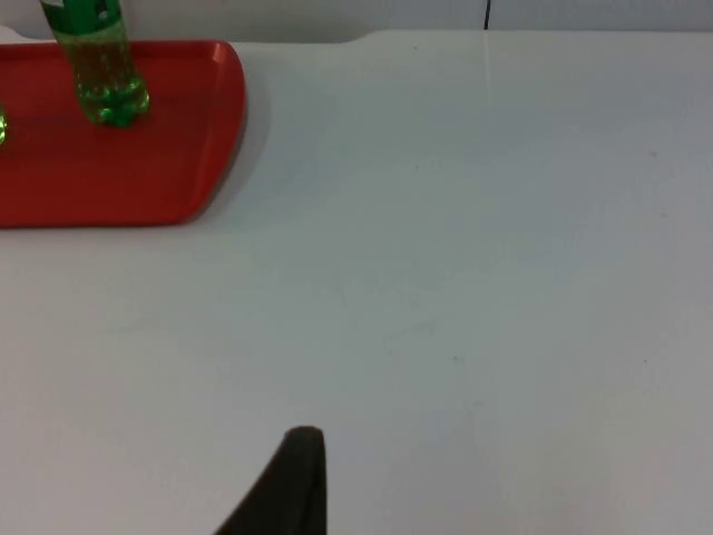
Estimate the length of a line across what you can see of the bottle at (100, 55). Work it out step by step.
True size ≈ 5.2 cm
Edges: (71, 67), (128, 45)
Size in the image = sqrt((128 - 71)^2 + (67 - 45)^2) = 61 px
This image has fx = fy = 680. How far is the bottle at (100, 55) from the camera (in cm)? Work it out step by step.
Distance from the camera = focal length * true size / size in the image = 680 * 5.2 / 61 = 58.0 cm
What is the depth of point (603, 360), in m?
0.459
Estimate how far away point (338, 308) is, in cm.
49.4
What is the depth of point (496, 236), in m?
0.534
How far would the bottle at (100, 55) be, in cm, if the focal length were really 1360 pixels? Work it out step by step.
Distance from the camera = focal length * true size / size in the image = 1360 * 5.2 / 61 = 115.9 cm
